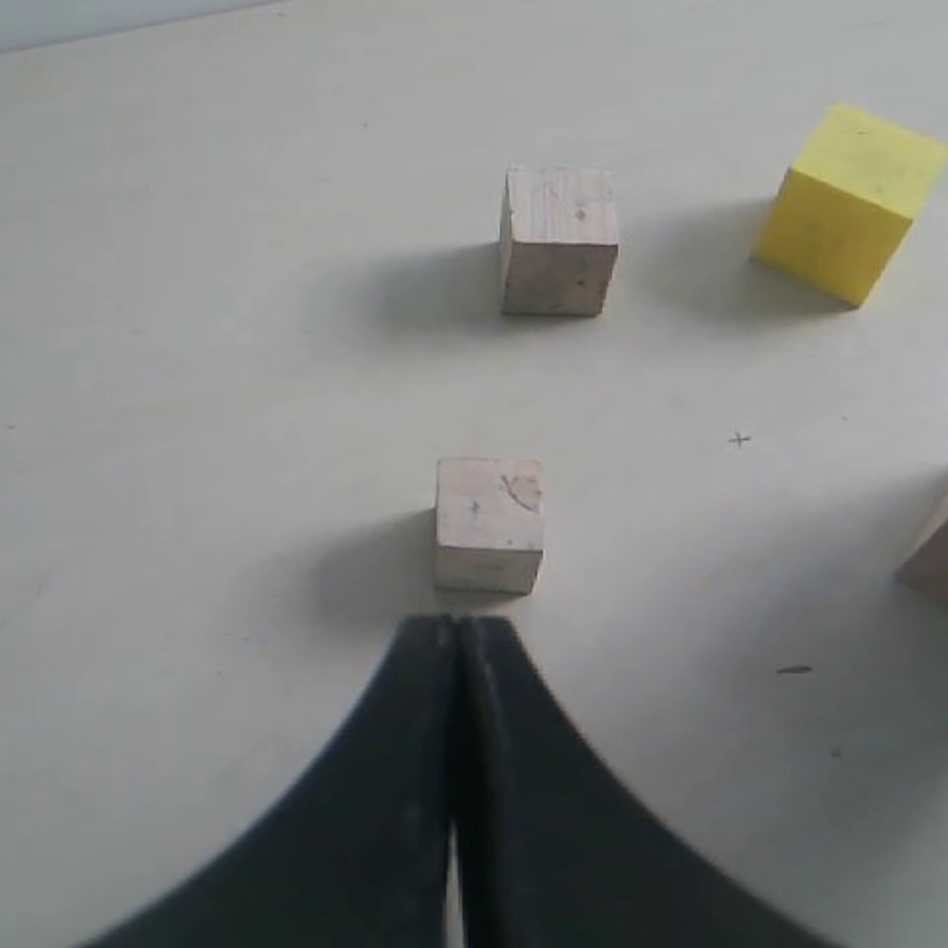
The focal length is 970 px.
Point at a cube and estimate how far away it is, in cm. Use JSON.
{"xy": [856, 188], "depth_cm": 44.4}
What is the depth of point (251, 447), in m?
0.420
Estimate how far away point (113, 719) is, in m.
0.352
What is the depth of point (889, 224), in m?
0.442
